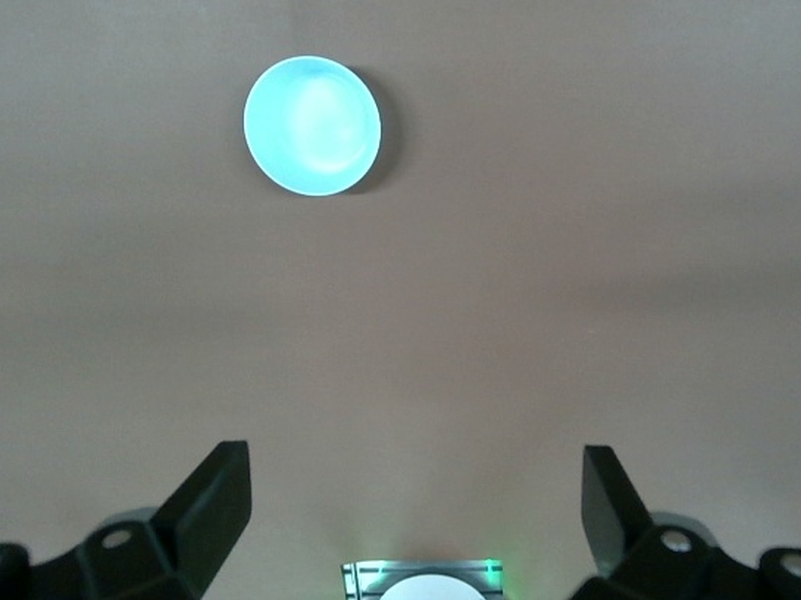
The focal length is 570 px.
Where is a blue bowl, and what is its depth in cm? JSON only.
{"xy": [310, 112], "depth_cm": 53.1}
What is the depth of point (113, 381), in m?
0.62
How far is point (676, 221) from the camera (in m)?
0.56
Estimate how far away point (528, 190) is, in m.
0.55
